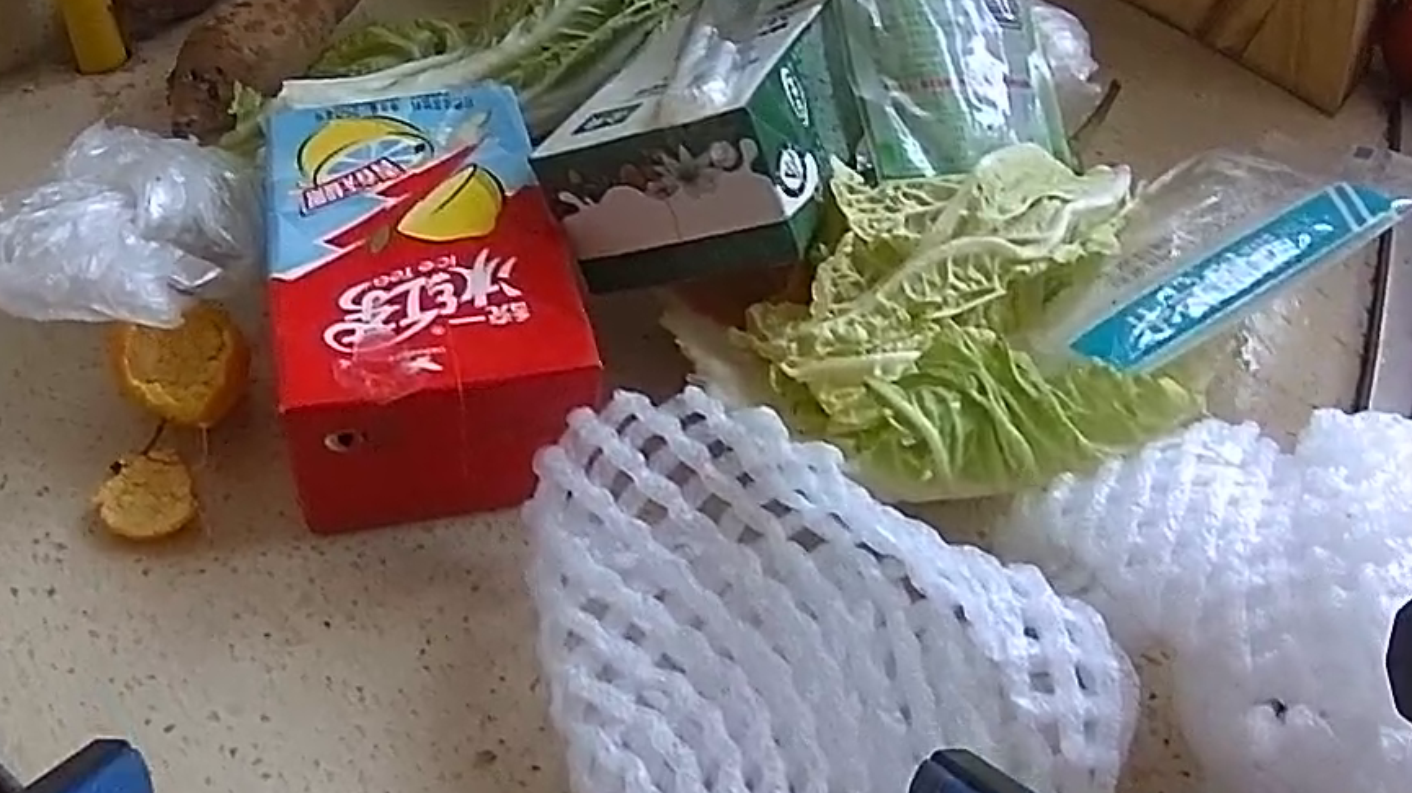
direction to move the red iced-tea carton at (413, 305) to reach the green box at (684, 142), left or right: right
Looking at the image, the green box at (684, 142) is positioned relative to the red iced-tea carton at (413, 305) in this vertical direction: up.
